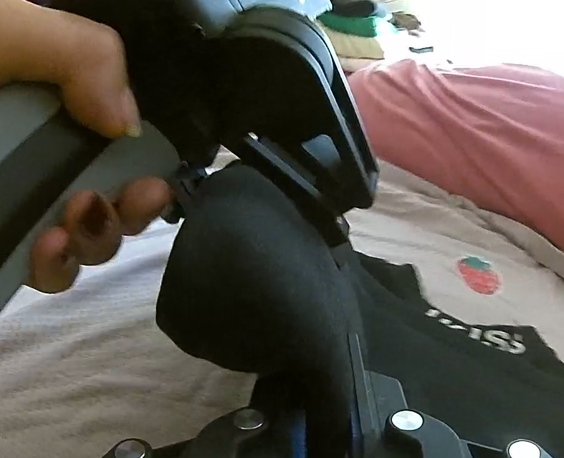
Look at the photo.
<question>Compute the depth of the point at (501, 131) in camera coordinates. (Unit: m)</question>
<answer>Around 0.444 meters.</answer>
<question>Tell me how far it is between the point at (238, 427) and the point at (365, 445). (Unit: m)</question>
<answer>About 0.027 meters apart.</answer>
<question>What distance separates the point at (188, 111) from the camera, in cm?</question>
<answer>Around 10.2 centimeters.</answer>
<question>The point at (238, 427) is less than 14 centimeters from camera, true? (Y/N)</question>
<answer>Y</answer>
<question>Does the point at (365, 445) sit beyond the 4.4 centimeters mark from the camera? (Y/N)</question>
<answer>Y</answer>
